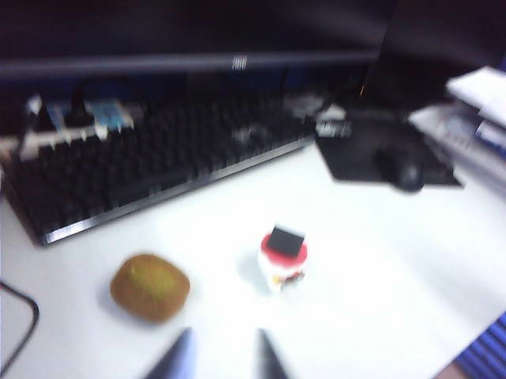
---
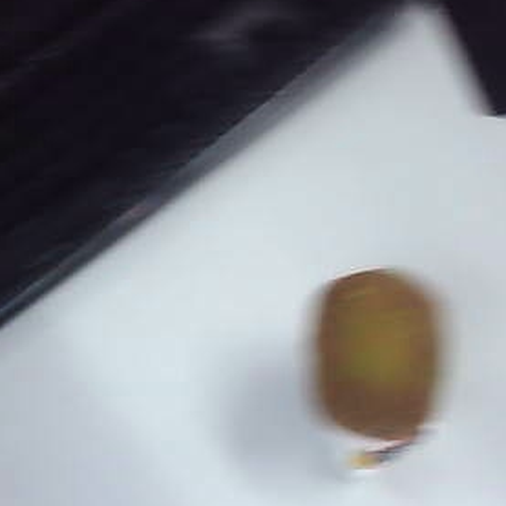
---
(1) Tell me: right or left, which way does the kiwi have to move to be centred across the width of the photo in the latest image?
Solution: left
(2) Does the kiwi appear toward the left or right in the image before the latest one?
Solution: left
